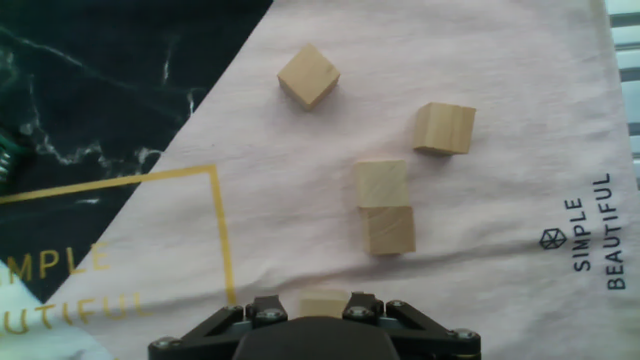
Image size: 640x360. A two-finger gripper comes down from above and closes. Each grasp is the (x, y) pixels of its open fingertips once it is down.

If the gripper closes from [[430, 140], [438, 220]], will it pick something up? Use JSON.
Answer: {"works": false, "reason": "finger_hits_object"}

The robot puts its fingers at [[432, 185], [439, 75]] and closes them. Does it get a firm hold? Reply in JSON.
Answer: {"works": true}

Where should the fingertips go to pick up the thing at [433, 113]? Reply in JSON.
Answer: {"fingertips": [[401, 125], [476, 138]]}

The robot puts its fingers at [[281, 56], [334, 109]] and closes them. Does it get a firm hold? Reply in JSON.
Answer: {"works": true}

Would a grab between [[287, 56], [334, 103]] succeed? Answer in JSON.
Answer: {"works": true}

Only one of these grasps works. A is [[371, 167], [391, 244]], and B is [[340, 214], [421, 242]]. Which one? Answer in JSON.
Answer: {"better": "B", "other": "too_narrow"}

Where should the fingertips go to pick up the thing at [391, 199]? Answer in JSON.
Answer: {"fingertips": [[341, 212], [420, 199]]}

